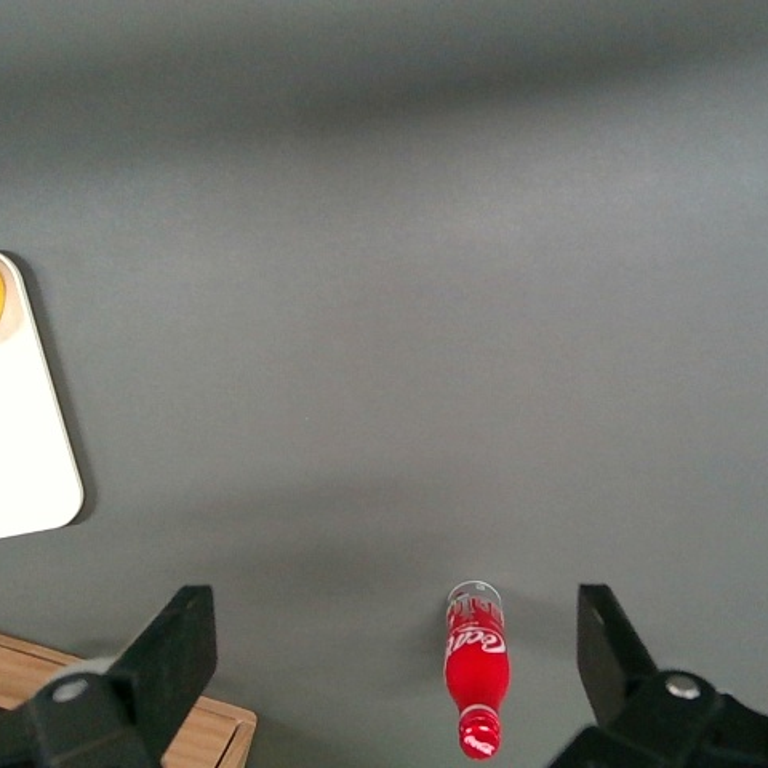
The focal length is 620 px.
Side offset from my fingertips to the coke bottle, in centimeters? Answer in a sentence.
The left-right offset of the coke bottle with respect to the end effector is 4.7 cm right.
How deep is the coke bottle relative to the fingertips, in the gripper's pointing direction, in centimeters? Answer in a sentence.
Measured along the approach axis, the fingertips are short of the coke bottle by 32.0 cm.
